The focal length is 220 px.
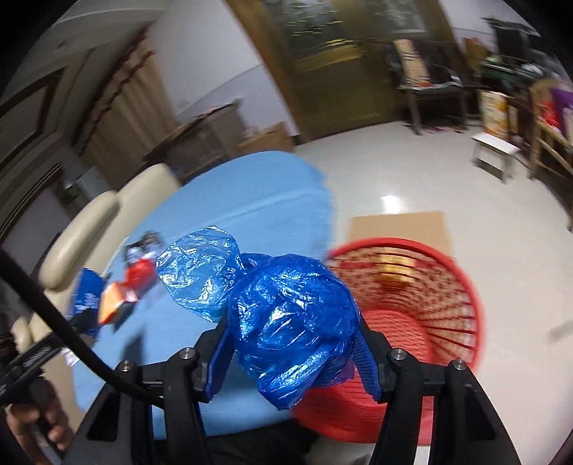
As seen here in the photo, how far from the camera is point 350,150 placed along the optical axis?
1817 mm

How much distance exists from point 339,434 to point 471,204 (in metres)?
1.239

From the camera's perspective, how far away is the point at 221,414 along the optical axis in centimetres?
18.5

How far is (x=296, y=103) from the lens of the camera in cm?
206.8

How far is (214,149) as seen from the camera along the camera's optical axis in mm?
1959

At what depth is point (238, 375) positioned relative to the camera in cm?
20.9

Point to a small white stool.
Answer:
(496, 150)

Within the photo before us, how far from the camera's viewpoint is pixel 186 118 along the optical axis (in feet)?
7.540

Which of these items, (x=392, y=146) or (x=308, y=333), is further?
(x=392, y=146)

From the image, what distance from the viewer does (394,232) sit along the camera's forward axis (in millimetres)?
415

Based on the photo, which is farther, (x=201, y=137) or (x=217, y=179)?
(x=201, y=137)

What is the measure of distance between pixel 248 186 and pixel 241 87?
235.6 cm

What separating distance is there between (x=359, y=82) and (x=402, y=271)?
8.041 feet

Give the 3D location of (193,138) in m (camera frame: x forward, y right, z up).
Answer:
(1.865, -0.962, 1.153)

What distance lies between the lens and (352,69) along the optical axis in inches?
65.22

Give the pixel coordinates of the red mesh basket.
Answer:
[448,308]

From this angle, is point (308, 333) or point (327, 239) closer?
point (308, 333)

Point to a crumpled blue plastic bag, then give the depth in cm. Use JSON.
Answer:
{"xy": [287, 308], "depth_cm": 8.6}

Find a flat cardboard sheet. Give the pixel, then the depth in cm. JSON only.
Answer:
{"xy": [398, 225], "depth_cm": 42.1}

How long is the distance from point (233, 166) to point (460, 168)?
1.402m

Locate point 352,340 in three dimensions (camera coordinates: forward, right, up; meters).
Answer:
(0.094, 0.029, -0.041)
